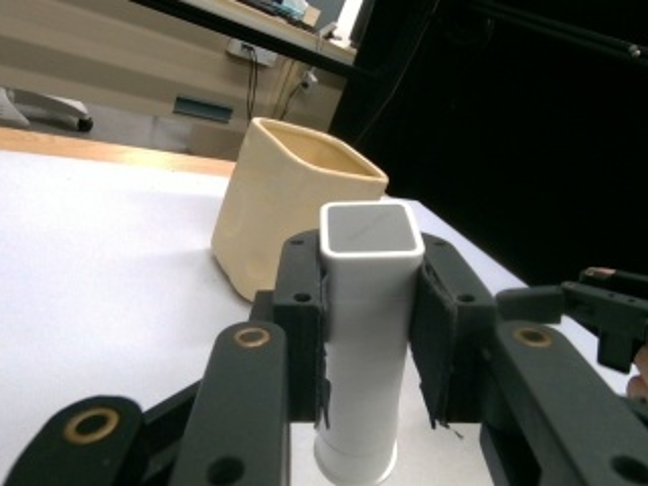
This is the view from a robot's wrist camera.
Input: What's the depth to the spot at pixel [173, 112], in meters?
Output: It's about 1.478 m away.
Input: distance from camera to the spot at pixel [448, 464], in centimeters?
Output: Its depth is about 25.3 cm.
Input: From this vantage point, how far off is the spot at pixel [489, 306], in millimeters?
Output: It's 76 mm away.
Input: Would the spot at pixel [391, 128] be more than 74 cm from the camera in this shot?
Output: Yes.
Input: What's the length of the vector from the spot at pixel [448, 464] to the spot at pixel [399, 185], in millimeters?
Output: Approximately 1562 mm.
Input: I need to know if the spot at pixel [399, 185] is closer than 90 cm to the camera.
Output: No.
